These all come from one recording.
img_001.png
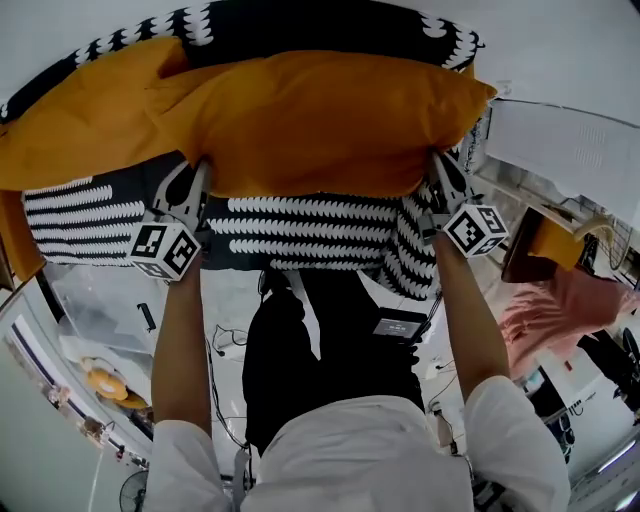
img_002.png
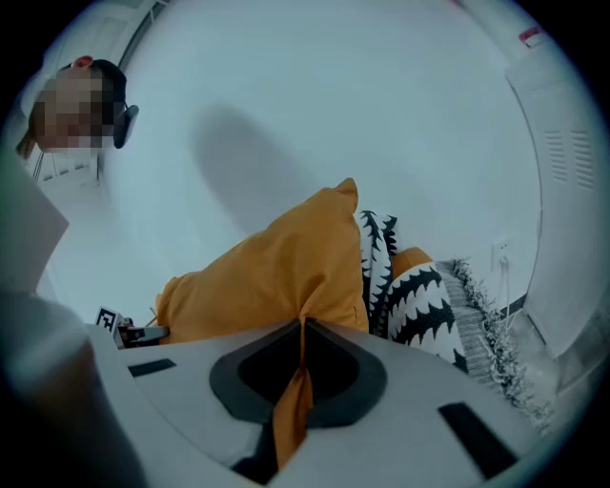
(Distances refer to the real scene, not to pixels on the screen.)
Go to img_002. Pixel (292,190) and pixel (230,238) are 26.6 cm apart.
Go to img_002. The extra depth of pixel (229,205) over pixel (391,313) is 20.3 cm.
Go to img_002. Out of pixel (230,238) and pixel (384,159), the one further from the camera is pixel (230,238).
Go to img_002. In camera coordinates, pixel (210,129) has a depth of 29.9 cm.
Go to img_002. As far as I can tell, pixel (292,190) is 32.0 cm from the camera.
